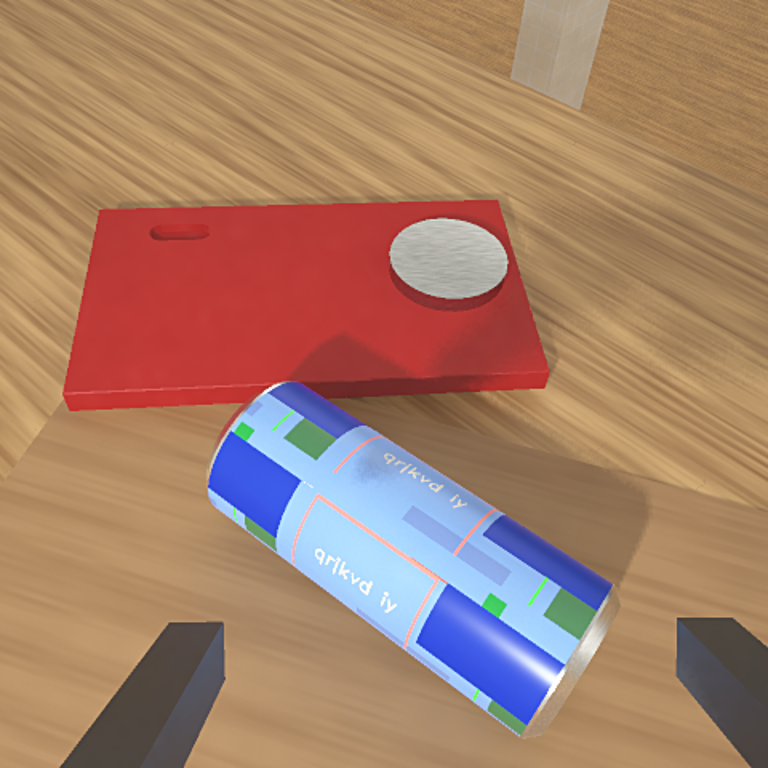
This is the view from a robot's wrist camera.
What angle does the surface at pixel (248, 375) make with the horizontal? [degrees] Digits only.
0

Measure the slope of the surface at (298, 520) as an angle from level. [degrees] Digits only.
53

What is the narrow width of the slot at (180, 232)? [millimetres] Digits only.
12

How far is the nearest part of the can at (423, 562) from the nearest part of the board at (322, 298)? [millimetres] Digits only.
23

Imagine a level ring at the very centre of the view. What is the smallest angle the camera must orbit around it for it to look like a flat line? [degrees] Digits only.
51

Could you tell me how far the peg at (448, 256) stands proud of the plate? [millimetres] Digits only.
8

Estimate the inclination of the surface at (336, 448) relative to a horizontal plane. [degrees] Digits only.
4

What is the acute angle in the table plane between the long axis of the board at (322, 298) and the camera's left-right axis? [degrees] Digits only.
6

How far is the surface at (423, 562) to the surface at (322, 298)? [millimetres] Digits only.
156

